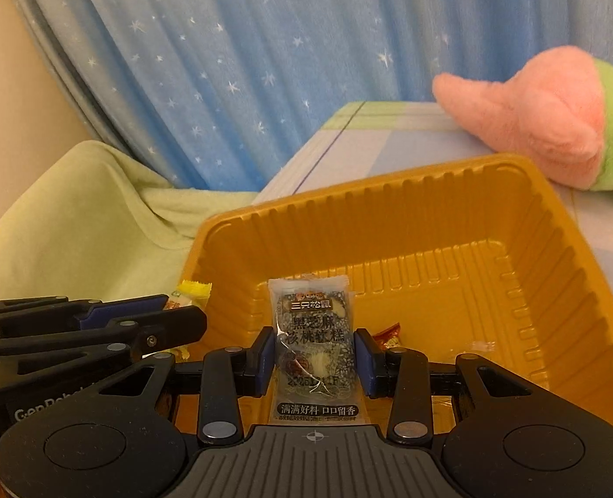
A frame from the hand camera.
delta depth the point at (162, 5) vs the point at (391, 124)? About 15.6 centimetres.
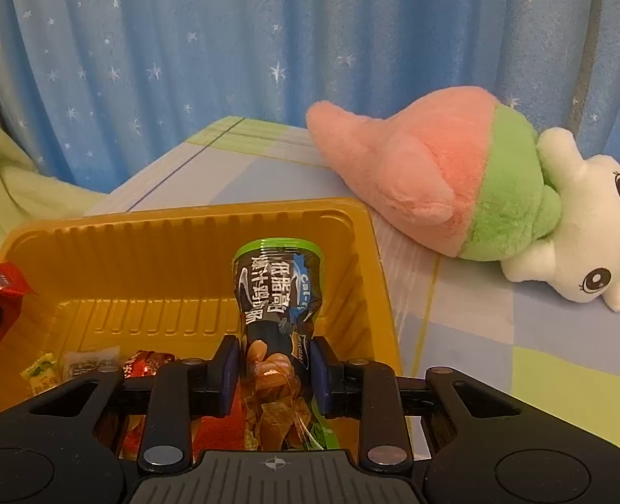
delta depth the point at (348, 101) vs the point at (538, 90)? About 16.8 centimetres.
